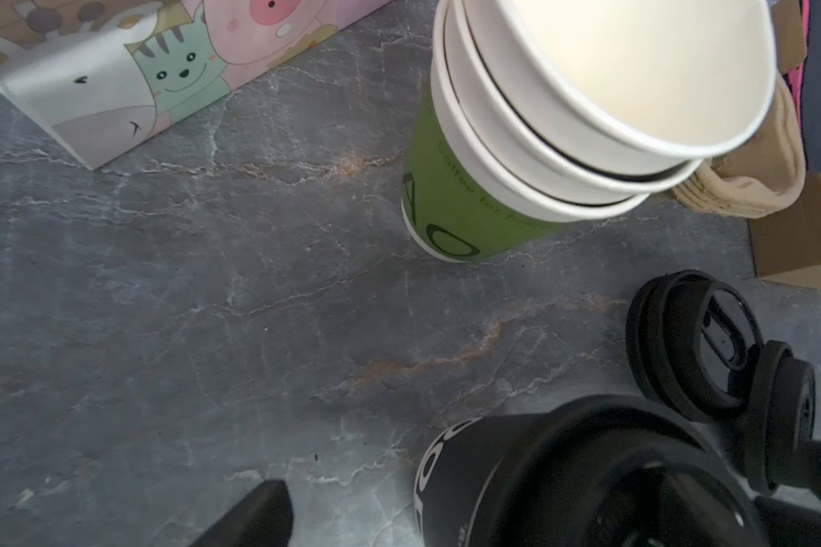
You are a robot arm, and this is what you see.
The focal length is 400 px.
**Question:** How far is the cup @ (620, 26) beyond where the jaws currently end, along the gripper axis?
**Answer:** 8.0 centimetres

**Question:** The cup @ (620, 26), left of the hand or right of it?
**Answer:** right

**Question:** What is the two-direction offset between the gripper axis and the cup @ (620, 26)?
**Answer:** 4.9 centimetres to the right, 9.7 centimetres up

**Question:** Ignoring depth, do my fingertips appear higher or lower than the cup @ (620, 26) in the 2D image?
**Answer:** lower

